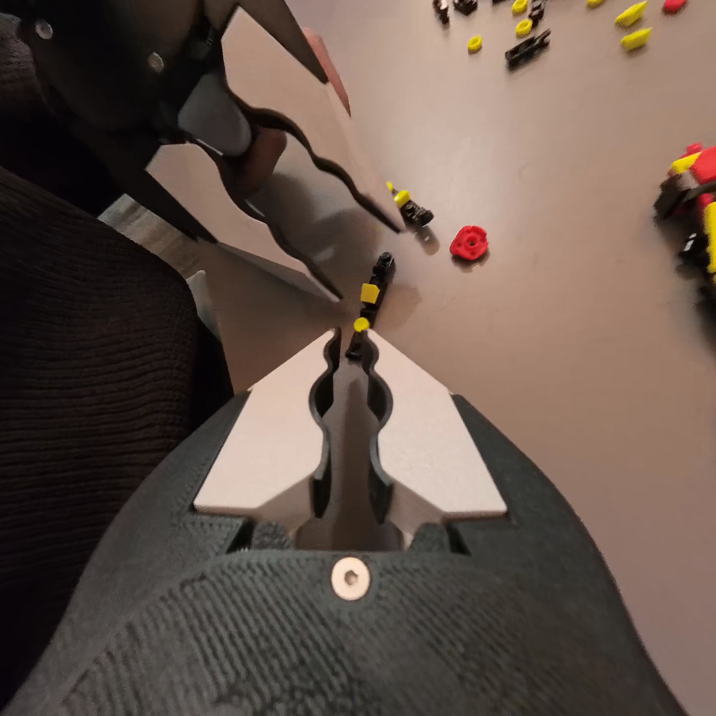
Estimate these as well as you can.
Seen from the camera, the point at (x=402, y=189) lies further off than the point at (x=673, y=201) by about 6.9 cm.
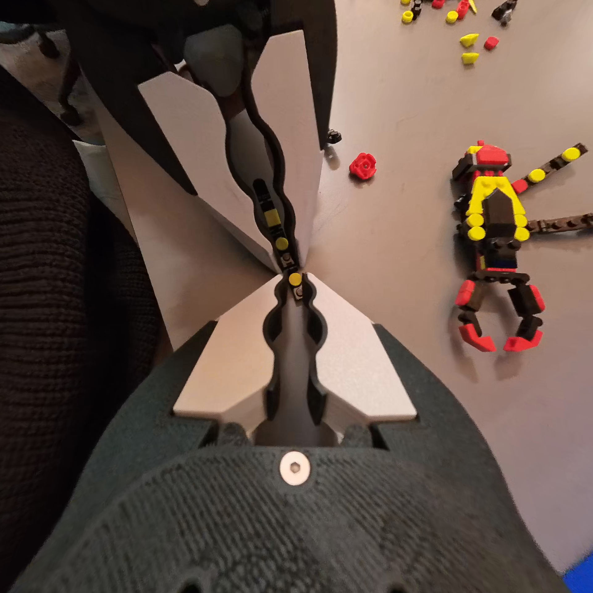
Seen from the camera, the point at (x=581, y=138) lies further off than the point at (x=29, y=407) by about 6.4 cm.
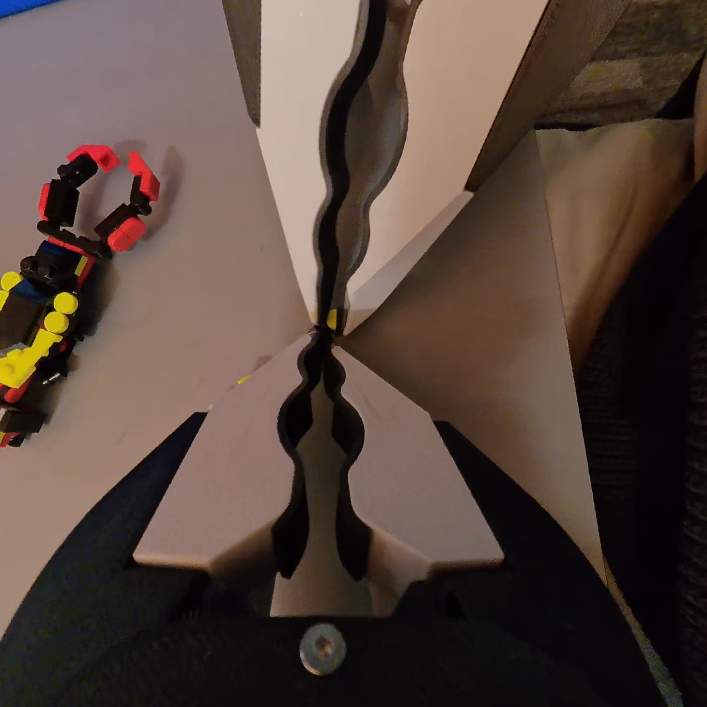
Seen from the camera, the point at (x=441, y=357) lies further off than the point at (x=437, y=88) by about 6.0 cm.
